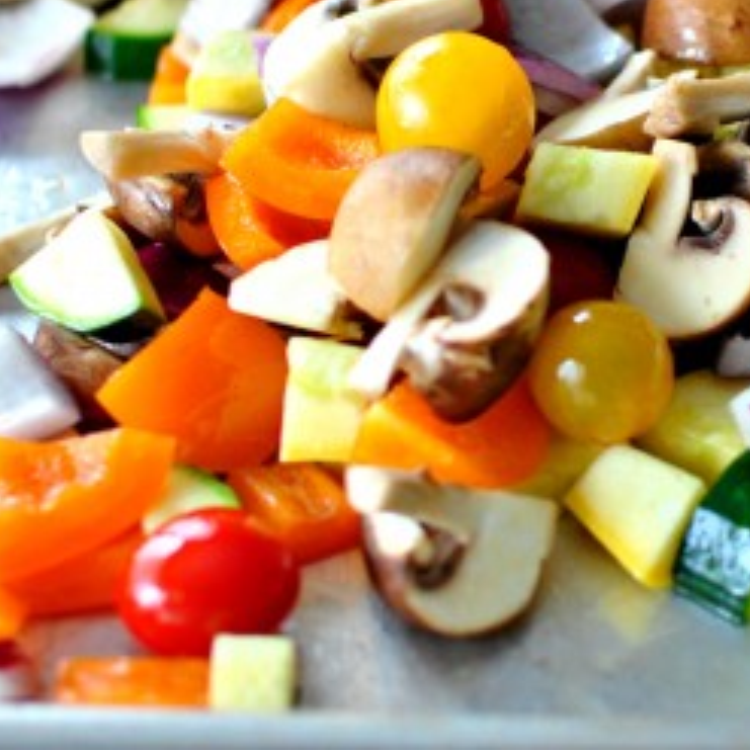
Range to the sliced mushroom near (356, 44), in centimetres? Estimated at 62.5 centimeters.
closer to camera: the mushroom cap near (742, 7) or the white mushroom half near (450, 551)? Should be the white mushroom half.
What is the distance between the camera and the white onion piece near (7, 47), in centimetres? It's about 72.5 centimeters away.
